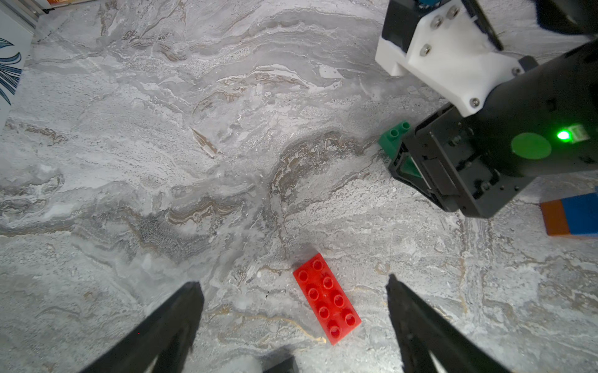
| the red lego brick @ (327, 298) alignment move from the gripper axis | 3 cm right, 9 cm down |
| axial distance tip to the red lego brick @ (327, 298) | 6 cm |
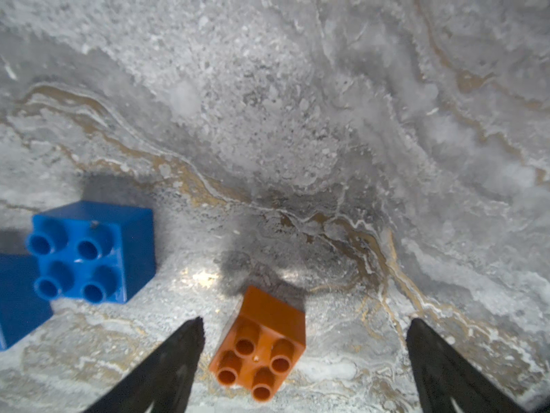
| the orange brick alignment move from the gripper axis | 2 cm left, 0 cm down |
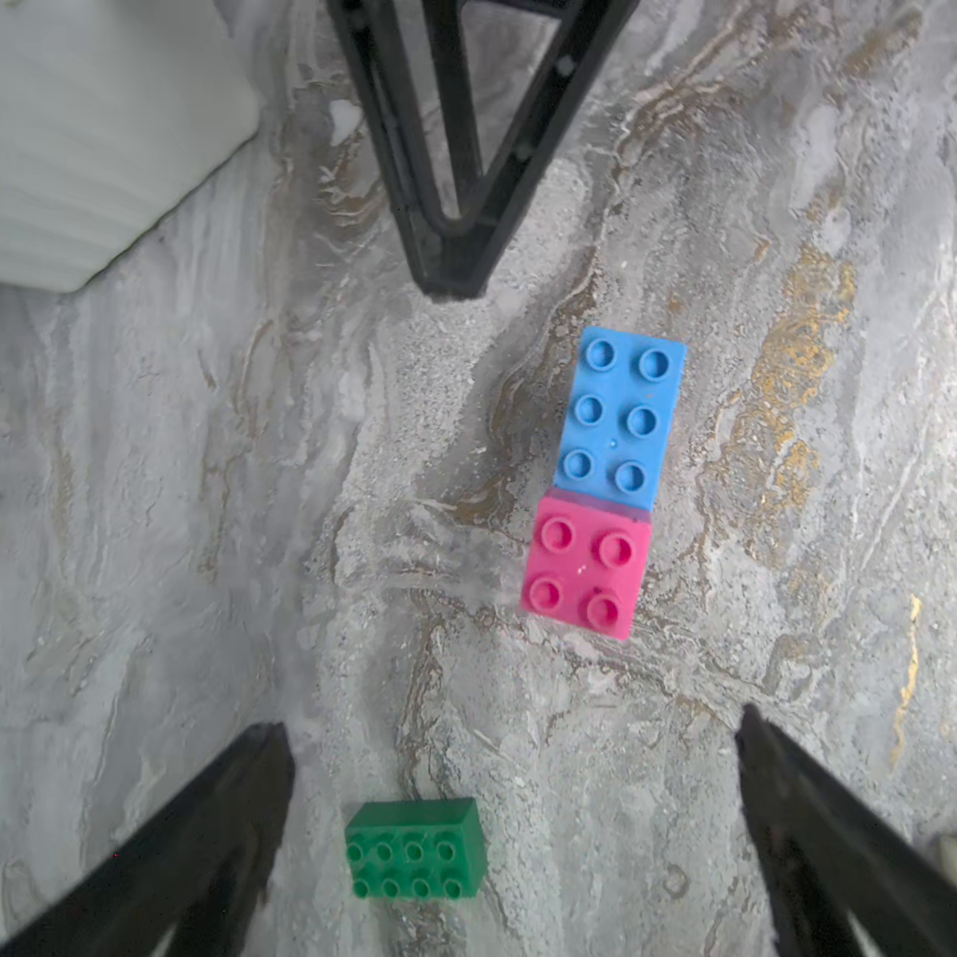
| the wide light-blue brick @ (630, 367) alignment move from the gripper axis | 3 cm right, 4 cm up |
